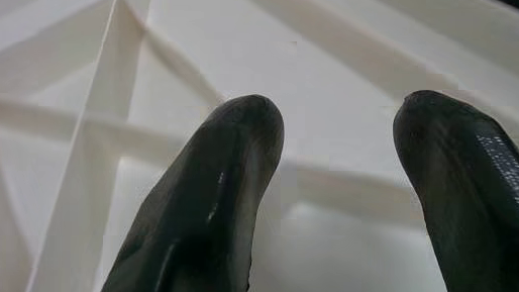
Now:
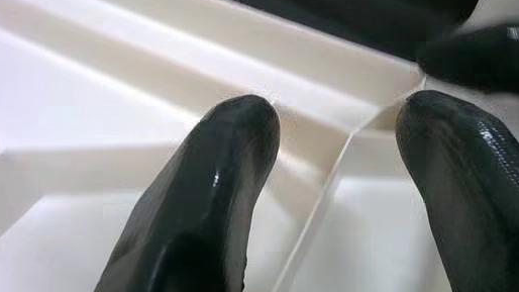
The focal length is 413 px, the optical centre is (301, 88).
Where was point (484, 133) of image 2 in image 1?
on the gripper
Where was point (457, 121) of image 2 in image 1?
on the gripper
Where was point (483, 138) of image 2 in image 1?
on the gripper
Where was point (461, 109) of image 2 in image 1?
on the gripper
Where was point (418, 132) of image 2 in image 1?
on the gripper
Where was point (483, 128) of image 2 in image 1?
on the gripper
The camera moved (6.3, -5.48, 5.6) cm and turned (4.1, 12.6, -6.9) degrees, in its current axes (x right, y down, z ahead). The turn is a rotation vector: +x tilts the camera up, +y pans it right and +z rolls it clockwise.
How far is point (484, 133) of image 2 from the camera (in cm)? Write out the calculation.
In image 1: it moves with the camera, so can't triangulate
Depth by eye ~ 7.0 cm
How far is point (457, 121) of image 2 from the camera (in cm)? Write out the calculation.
In image 1: it moves with the camera, so can't triangulate
Depth by eye ~ 7.4 cm
